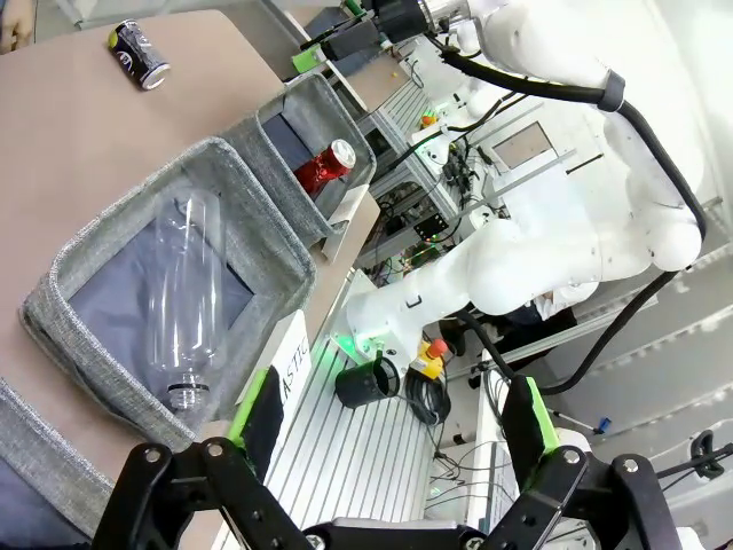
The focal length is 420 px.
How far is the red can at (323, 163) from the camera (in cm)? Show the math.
Actual size ≈ 4.8 cm
Edge pixels: (317, 154), (335, 178)
Size in pixels = √((335 - 317)² + (178 - 154)²) = 30 px
Depth = focal length × actual size / size in pixels = 420 × 4.8 / 30 = 67.2 cm
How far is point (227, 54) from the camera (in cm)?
70.1
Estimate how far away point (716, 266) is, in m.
2.35
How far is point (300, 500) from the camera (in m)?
0.61
